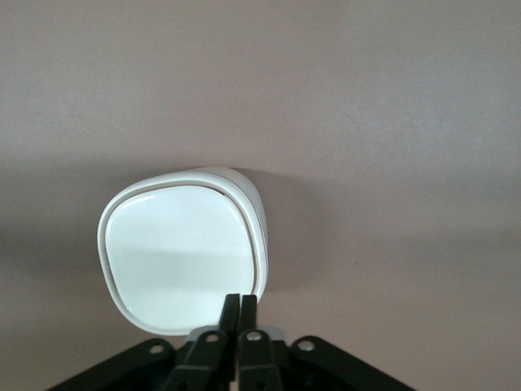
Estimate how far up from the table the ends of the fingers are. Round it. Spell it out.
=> Twenty-one centimetres.
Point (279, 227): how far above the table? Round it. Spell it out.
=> Zero centimetres.
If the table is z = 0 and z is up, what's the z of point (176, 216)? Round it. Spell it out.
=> Thirteen centimetres.
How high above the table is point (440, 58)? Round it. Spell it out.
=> Zero centimetres.
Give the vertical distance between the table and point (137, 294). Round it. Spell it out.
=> Thirteen centimetres.
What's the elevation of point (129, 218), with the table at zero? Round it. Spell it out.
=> Thirteen centimetres.
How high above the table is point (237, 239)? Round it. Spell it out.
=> Thirteen centimetres.
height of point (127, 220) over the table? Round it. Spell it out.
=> Thirteen centimetres.
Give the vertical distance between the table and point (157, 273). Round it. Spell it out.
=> Thirteen centimetres.
